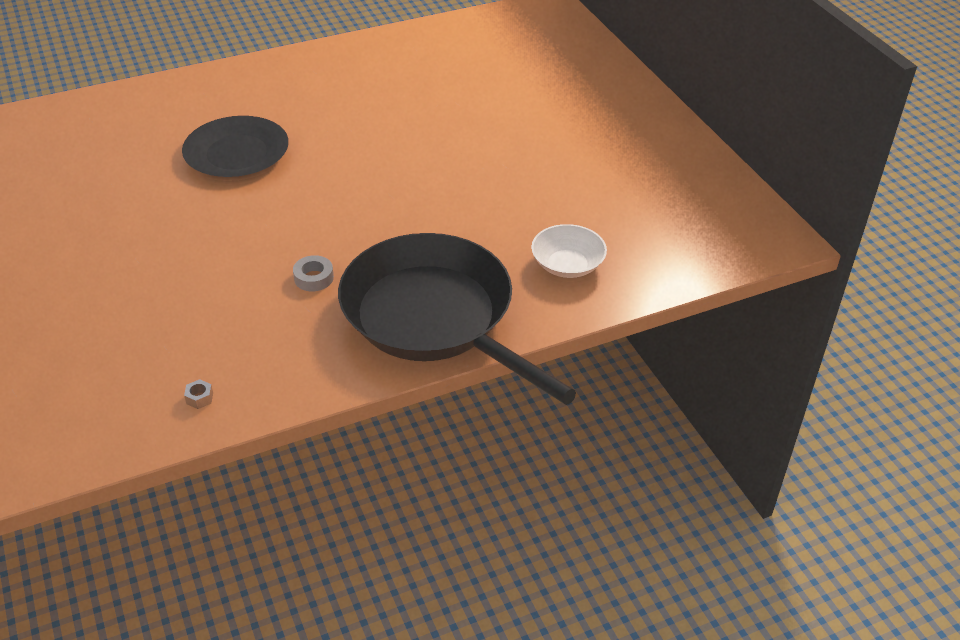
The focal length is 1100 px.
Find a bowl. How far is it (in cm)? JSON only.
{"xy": [569, 250], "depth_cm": 164.5}
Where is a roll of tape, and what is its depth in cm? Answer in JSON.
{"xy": [314, 280], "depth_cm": 157.0}
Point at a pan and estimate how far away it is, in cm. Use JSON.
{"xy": [435, 302], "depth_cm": 156.1}
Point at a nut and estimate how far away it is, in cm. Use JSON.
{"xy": [196, 389], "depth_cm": 143.4}
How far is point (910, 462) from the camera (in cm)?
219.6
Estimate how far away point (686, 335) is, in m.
2.176
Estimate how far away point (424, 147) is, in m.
1.838
